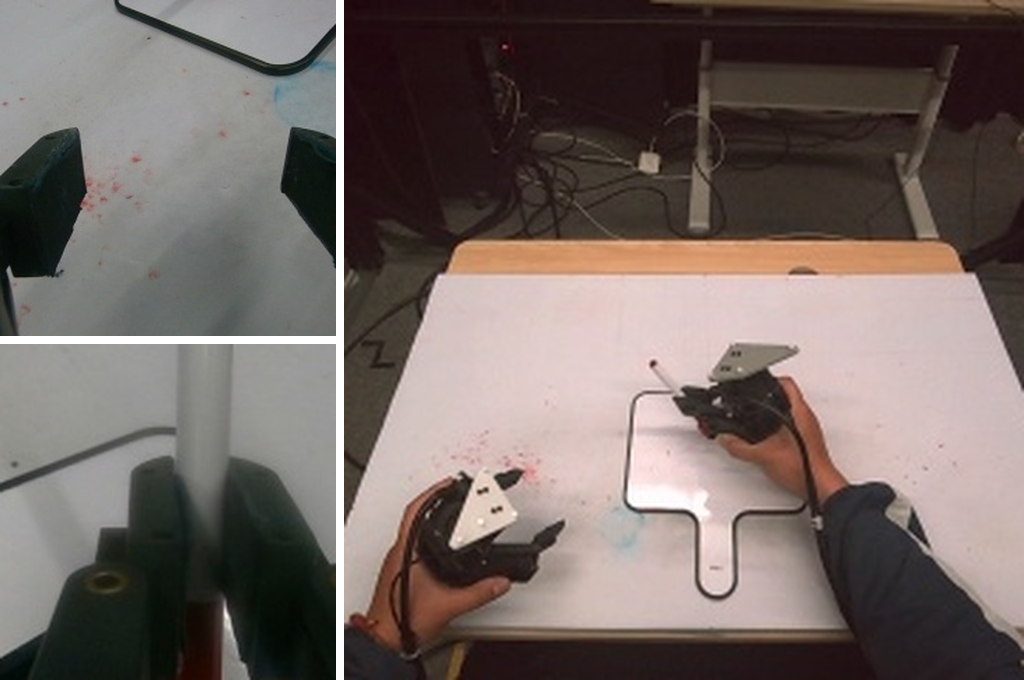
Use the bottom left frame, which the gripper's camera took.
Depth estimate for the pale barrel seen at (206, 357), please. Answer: Around 0.089 metres.
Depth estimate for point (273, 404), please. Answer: Around 0.193 metres.
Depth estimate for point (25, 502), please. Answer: Around 0.157 metres.
